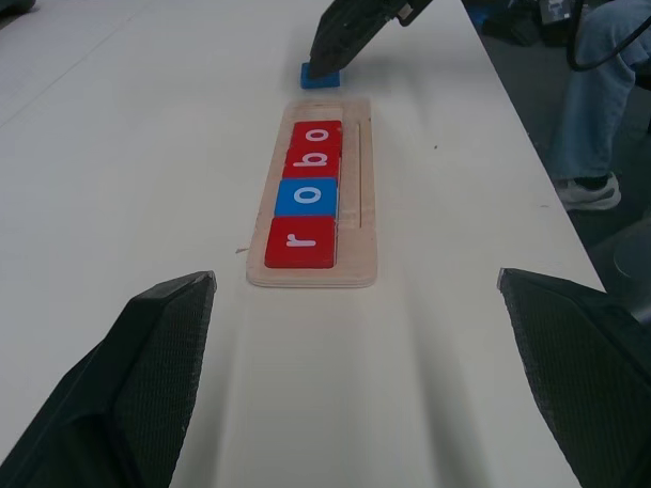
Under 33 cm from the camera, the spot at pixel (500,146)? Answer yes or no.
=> Yes.
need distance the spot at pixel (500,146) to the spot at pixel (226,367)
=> Around 20.4 cm.
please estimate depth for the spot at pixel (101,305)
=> Around 18.7 cm.
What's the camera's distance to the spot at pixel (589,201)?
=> Around 107.7 cm.
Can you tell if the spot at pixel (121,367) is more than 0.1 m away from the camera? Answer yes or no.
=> No.
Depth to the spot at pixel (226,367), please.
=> Around 16.2 cm.
